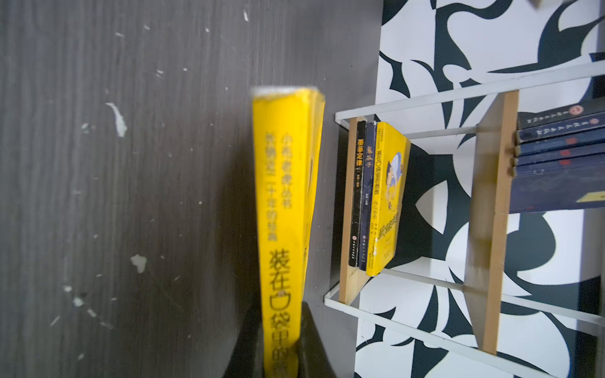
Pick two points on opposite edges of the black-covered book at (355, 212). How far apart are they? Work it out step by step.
Real size ~ 20.8 cm
Edge pixels: (353, 266), (361, 121)
Size in the image = sqrt((361 - 353)**2 + (266 - 121)**2) = 145 px
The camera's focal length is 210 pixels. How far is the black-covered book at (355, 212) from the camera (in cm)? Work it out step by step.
Distance from the camera = focal length * real size / size in the image = 210 * 20.8 / 145 = 30.1 cm
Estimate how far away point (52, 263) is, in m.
0.097
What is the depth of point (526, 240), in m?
0.423
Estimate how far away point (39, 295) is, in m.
0.094
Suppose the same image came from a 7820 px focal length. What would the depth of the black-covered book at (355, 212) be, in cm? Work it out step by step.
Distance from the camera = focal length * real size / size in the image = 7820 * 20.8 / 145 = 1121.8 cm
